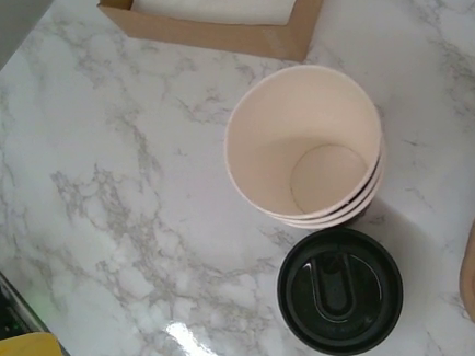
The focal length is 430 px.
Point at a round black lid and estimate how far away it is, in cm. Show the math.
Pixel: (340, 285)
Edge pixels: (295, 246), (385, 337)
Span in the image = sqrt((385 - 295)^2 + (337 - 246)^2) = 128 px
Real span: about 8.7 cm
Depth = focal length * real span / span in the image = 430 * 8.7 / 128 = 29.2 cm
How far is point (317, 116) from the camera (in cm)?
29.3
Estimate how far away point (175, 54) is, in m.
0.446
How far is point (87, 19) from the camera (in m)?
0.493
